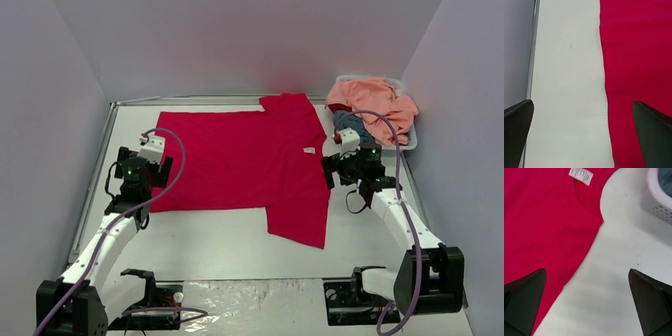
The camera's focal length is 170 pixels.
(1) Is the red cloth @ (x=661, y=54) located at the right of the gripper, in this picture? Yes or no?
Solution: Yes.
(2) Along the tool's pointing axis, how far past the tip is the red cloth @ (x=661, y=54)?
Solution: 5.3 in.
